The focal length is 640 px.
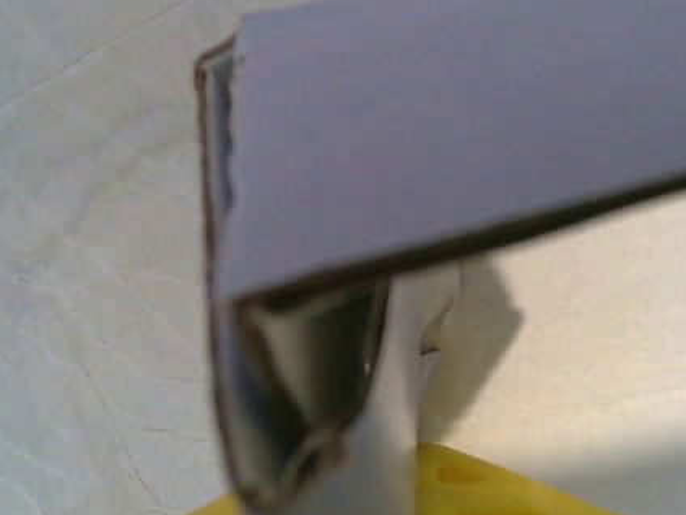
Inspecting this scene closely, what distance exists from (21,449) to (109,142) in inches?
4.34

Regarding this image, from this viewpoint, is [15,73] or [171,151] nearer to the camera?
[171,151]

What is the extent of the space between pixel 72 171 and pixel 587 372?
182 mm

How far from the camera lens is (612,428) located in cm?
16.1

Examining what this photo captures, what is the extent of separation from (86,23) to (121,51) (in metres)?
0.019

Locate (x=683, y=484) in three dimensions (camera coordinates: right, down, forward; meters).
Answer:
(0.086, 0.058, 0.156)

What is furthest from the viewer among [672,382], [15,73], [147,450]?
[15,73]

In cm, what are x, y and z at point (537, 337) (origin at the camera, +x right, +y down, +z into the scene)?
(5.2, 2.1, 16.8)

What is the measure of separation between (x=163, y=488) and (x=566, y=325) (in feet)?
0.445

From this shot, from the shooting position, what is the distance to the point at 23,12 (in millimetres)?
242

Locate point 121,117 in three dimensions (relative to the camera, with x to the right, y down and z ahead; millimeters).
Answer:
(-76, -48, 224)

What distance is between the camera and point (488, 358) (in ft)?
0.561

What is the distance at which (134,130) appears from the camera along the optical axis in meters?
0.221

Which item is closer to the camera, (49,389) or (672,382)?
(672,382)

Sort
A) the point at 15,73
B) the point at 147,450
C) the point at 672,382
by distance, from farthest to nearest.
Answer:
the point at 15,73 → the point at 147,450 → the point at 672,382

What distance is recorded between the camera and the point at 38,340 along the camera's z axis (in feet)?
0.755

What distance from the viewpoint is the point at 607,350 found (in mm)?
163

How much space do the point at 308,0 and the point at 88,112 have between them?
3.47 inches

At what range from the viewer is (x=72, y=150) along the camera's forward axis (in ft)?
0.755

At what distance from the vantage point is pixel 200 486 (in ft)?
0.672

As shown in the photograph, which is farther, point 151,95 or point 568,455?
point 151,95

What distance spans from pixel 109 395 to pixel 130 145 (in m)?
0.084

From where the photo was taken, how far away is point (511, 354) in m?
0.169
